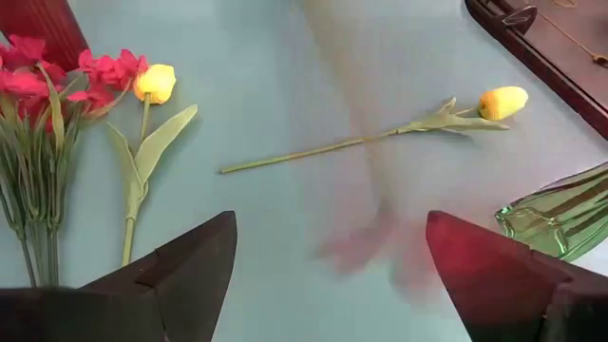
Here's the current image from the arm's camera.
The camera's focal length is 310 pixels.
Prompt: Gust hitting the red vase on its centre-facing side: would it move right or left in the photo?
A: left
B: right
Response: A

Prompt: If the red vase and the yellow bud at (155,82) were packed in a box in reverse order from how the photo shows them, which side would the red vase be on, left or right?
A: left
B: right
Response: B

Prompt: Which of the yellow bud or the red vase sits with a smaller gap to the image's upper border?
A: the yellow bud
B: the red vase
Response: B

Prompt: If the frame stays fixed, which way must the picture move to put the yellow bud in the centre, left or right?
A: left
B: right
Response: B

